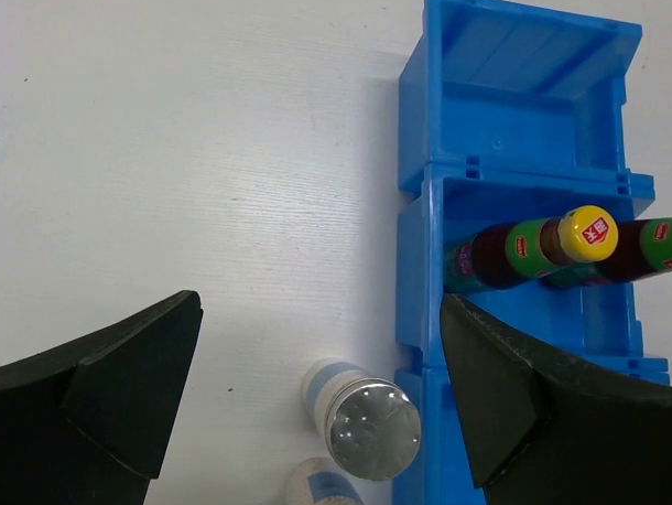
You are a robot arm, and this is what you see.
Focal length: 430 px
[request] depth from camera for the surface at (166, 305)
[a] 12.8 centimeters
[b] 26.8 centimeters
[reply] [a] 12.8 centimeters
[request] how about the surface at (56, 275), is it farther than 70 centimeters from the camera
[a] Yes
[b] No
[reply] [b] No
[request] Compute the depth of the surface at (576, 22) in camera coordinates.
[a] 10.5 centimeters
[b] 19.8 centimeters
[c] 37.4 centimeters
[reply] [c] 37.4 centimeters
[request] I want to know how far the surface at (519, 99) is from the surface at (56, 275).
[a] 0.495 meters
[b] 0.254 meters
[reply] [a] 0.495 meters
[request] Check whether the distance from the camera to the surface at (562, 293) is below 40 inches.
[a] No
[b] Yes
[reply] [b] Yes
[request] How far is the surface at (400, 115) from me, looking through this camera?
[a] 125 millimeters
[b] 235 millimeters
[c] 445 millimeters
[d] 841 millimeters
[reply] [c] 445 millimeters
